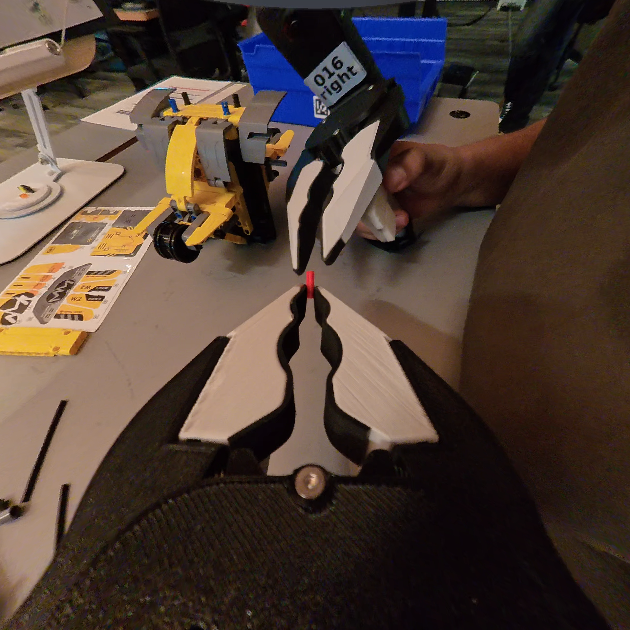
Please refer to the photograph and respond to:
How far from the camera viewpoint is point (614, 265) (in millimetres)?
121

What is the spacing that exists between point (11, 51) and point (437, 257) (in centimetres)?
45.8

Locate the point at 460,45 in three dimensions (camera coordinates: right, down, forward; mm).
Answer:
(1718, -3178, 3120)

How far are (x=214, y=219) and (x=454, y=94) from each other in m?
2.598

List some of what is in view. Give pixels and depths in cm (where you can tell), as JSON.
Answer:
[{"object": "grey table", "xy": [204, 300], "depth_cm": 25.8}, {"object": "yellow plate", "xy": [41, 342], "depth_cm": 22.8}, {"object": "small red pin", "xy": [309, 283]}, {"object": "sticker sheet", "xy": [68, 269], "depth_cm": 29.0}]

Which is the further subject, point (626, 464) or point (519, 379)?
point (519, 379)

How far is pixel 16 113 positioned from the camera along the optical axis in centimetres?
265.4

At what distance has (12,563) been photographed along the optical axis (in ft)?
0.499

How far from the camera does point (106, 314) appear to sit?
252 millimetres

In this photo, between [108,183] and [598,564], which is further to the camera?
[108,183]

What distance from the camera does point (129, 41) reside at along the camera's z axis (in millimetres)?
1665

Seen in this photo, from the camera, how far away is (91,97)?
281.6cm

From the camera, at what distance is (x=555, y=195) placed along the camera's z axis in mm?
167

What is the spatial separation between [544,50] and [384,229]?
2126 mm

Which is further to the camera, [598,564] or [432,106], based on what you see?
[432,106]

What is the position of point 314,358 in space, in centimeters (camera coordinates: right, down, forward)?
(0.0, 3.6, 21.8)

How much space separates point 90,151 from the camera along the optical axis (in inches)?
17.80

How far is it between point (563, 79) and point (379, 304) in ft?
12.833
